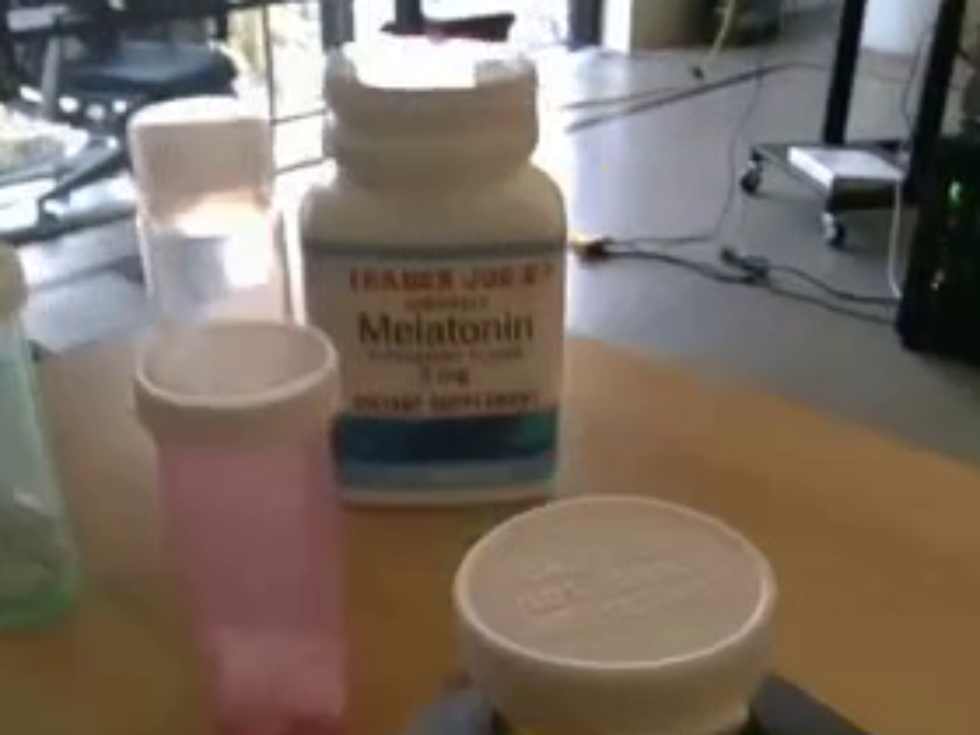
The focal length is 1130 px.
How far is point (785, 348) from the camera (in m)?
2.610
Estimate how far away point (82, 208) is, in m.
3.227
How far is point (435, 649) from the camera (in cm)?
19.2
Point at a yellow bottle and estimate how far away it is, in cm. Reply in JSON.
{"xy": [617, 589], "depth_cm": 9.1}
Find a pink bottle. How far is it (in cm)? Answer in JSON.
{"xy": [236, 393], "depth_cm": 13.8}
